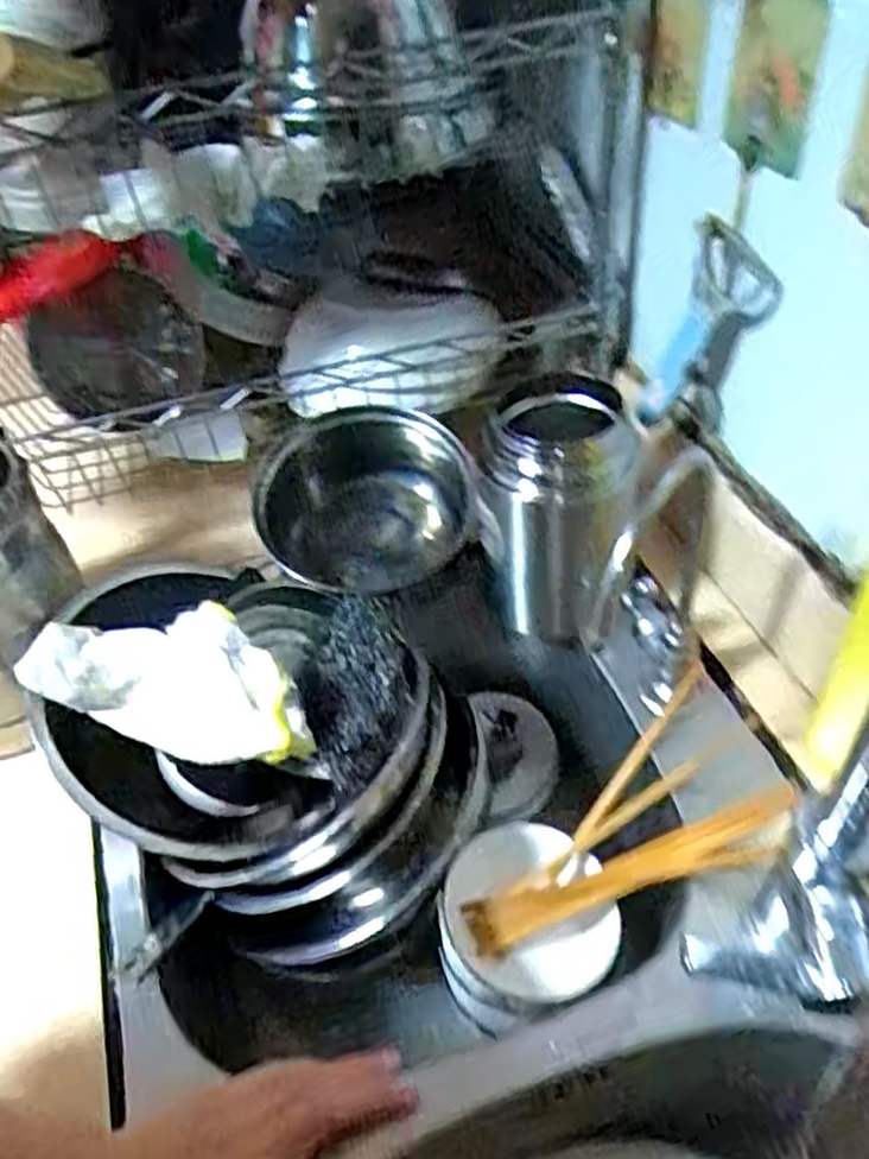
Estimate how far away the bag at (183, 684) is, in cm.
52.8
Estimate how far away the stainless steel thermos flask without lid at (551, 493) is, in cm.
61.1
